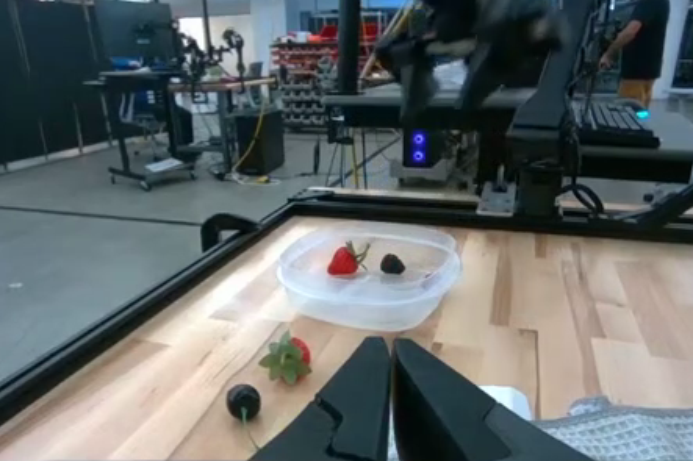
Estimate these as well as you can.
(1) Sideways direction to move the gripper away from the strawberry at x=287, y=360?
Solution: right
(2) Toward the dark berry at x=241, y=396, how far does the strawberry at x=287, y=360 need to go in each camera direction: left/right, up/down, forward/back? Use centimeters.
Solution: left 2.8 / down 1.9 / back 3.8
